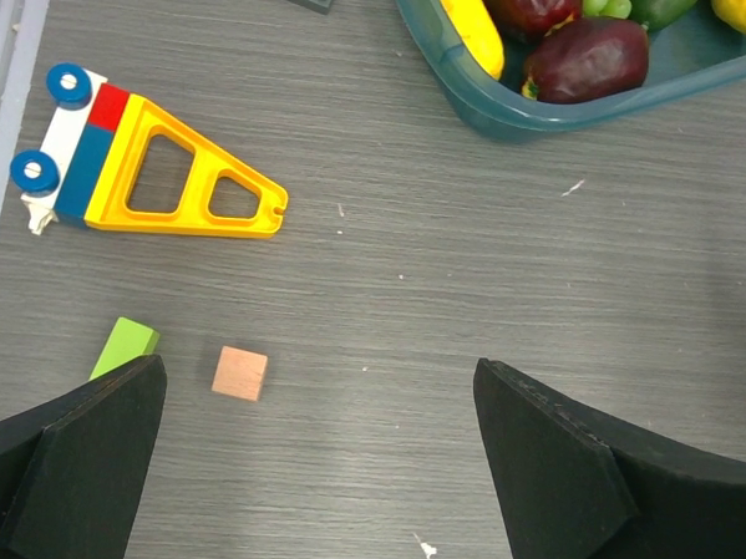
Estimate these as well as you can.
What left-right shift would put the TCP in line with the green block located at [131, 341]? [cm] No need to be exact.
The left/right displacement of the green block located at [131, 341] relative to the tool tip is 12 cm left.
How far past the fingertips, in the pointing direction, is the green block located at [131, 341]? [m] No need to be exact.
In the gripper's forward direction, the gap from the tips to the green block located at [131, 341] measures 0.12 m.
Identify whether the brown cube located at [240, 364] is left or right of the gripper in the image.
To grasp the brown cube located at [240, 364], the jaws have to slide left.
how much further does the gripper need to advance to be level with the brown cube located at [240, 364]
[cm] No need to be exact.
Looking down the gripper's axis, the fingertips are behind the brown cube located at [240, 364] by 11 cm.
